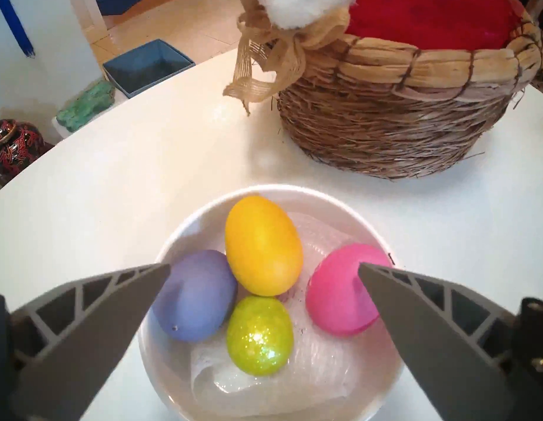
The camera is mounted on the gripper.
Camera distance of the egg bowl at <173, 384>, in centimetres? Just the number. 12.8
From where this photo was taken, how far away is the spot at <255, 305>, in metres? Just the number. 0.145
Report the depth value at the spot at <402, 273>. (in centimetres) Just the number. 9.5
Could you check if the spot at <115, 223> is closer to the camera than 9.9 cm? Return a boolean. false
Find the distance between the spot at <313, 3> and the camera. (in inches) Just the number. 5.2
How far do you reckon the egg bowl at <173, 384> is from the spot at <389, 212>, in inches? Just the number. 7.5
